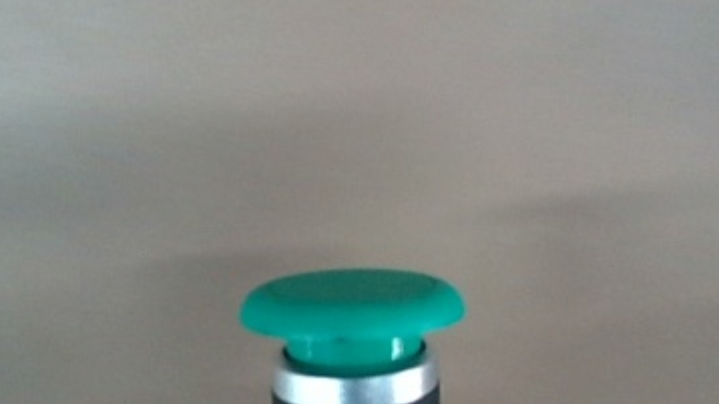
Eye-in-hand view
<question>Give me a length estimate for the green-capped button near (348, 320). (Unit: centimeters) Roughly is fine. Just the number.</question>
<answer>4</answer>
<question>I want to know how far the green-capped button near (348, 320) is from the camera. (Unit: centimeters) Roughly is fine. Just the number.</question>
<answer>13</answer>
